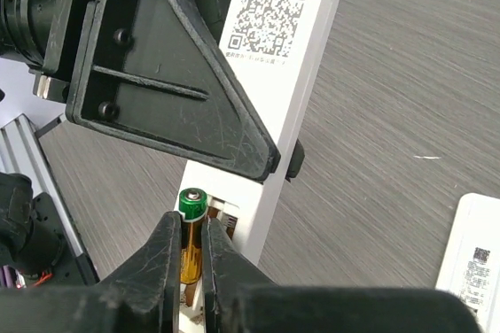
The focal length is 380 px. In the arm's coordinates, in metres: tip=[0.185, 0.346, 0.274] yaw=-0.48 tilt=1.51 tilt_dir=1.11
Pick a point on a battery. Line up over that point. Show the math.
Battery: at (192, 208)
Going straight down, the gripper lands at: (192, 226)
Error right in the image ~ 0.006 m
Error up in the image ~ -0.003 m
Image right, in the arm's axes = (cos(yaw), sin(yaw)) = (cos(-0.48), sin(-0.48)) = (0.887, -0.462)
Image up, in the arm's axes = (-sin(yaw), cos(yaw)) = (0.462, 0.887)
Move = error right * image right + error up * image up = 0.006 * (0.887, -0.462) + (-0.003) * (0.462, 0.887) = (0.004, -0.005) m
New position = tip + move = (0.185, 0.346) + (0.004, -0.005) = (0.189, 0.341) m
Length of the move = sqrt(0.004**2 + (-0.005)**2) = 0.006 m
Lined up before moving (within 0.02 m)? 0.006 < 0.02, so yes
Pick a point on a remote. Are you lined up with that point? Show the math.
Remote: at (284, 76)
Going straight down, the gripper lands at: (192, 226)
Error right in the image ~ 0.046 m
Error up in the image ~ 0.034 m
Image right, in the arm's axes = (cos(yaw), sin(yaw)) = (cos(-0.48), sin(-0.48)) = (0.887, -0.462)
Image up, in the arm's axes = (-sin(yaw), cos(yaw)) = (0.462, 0.887)
Move = error right * image right + error up * image up = 0.046 * (0.887, -0.462) + 0.034 * (0.462, 0.887) = (0.057, 0.009) m
New position = tip + move = (0.185, 0.346) + (0.057, 0.009) = (0.242, 0.355) m
Length of the move = sqrt(0.057**2 + 0.009**2) = 0.058 m
Lined up (within 0.02 m)? 0.058 >= 0.02, so no
